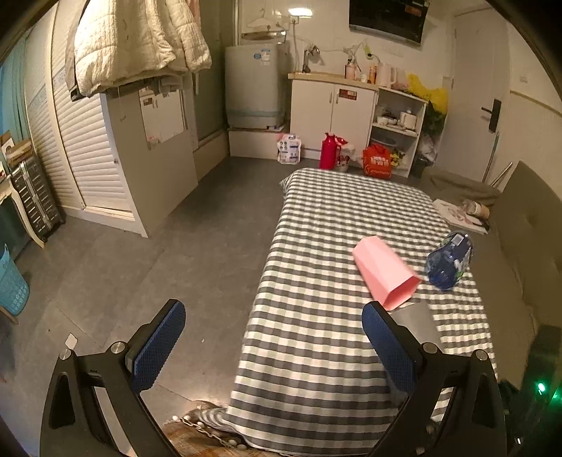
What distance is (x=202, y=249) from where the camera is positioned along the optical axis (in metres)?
1.045

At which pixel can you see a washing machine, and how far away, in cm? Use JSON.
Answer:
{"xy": [255, 91], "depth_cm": 149.1}

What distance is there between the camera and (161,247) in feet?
3.426

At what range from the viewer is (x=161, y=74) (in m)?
0.625

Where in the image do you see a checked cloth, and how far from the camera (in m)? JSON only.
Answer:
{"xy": [351, 218], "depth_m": 0.404}

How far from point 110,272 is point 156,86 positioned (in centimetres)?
101.4

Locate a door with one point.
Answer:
(481, 95)

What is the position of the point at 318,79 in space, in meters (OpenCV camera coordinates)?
(0.372, -1.324, 1.393)

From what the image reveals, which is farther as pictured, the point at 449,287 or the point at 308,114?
the point at 308,114

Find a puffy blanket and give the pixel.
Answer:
[137, 46]

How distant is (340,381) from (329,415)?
42mm

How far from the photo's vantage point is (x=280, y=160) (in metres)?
1.816

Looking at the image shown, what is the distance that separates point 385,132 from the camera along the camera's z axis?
1689 millimetres

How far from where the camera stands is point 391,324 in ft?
0.269

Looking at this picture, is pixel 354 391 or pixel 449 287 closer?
pixel 354 391

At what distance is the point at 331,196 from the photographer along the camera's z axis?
45.9 cm

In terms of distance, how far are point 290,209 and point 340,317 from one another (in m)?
0.232

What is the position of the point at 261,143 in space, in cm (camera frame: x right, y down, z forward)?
(-10.2, -86.8, 180.3)

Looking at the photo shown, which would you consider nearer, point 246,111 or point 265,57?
point 265,57

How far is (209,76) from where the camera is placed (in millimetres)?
1301

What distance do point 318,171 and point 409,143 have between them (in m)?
1.832
